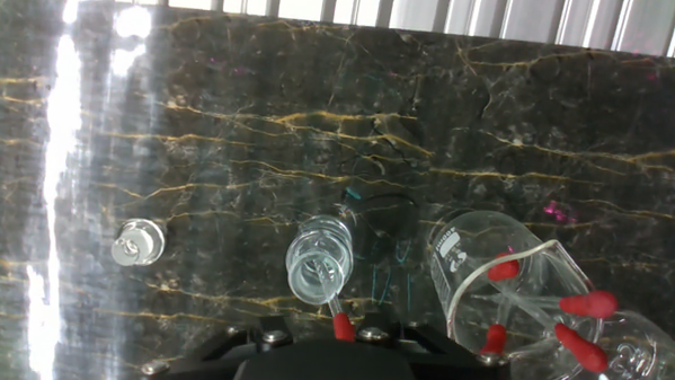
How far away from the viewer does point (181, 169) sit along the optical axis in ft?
1.276

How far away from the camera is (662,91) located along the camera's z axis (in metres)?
0.358

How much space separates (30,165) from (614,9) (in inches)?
17.39

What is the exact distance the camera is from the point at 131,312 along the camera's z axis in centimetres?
41.7

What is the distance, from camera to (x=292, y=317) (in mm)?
411

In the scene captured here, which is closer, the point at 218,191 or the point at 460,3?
the point at 460,3

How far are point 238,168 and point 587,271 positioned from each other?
27.6 centimetres

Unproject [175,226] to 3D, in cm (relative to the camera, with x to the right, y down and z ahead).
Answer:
(-12.7, 2.8, 39.9)

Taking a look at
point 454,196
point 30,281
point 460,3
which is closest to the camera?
point 460,3

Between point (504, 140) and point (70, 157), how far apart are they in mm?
327

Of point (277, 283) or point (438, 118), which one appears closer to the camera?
point (438, 118)

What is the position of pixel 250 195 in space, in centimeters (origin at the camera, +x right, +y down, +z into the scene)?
(-6.7, 0.4, 39.1)

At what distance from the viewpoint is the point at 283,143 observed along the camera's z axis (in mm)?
380

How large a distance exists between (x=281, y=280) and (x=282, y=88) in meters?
0.150

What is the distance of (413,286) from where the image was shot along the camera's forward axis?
40.1cm

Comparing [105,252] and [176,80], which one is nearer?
[176,80]

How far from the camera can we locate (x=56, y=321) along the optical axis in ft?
1.383

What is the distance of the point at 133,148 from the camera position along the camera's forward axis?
387mm

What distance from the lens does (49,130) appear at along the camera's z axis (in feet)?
1.268

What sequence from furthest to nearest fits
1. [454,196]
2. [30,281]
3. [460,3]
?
1. [30,281]
2. [454,196]
3. [460,3]

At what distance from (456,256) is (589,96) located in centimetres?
15.4

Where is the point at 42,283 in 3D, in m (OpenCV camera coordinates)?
(-0.240, 0.076, 0.415)

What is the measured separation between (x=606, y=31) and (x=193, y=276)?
35.5cm
